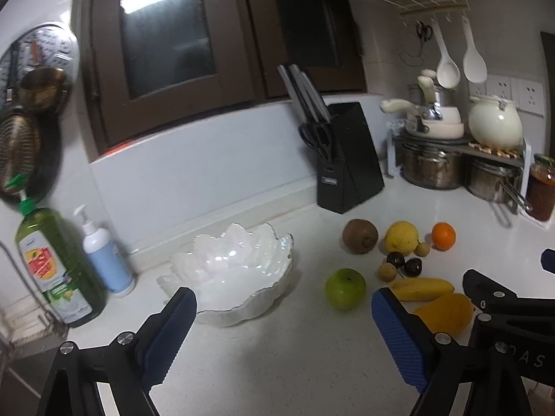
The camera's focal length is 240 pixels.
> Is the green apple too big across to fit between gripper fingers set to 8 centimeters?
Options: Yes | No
No
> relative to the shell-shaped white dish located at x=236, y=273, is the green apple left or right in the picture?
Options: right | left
right
